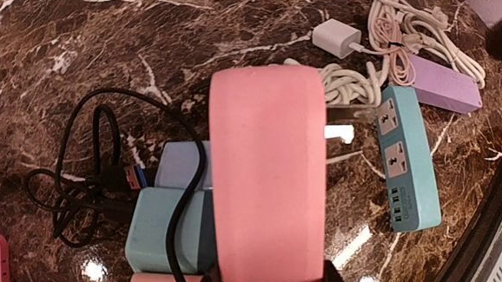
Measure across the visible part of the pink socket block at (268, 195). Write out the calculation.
Actual size ≈ 2.9 cm
Opposite edges: (214, 195), (325, 195)
Size in pixels = 325 - 214 = 111 px
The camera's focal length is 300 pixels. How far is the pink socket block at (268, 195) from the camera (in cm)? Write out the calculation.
Distance from the camera = focal length * actual size / size in pixels = 300 * 2.9 / 111 = 7.8 cm
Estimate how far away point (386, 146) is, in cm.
31.5
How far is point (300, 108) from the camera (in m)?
0.075
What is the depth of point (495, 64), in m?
0.462
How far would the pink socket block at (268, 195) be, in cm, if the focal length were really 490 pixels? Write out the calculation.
Distance from the camera = focal length * actual size / size in pixels = 490 * 2.9 / 111 = 12.8 cm
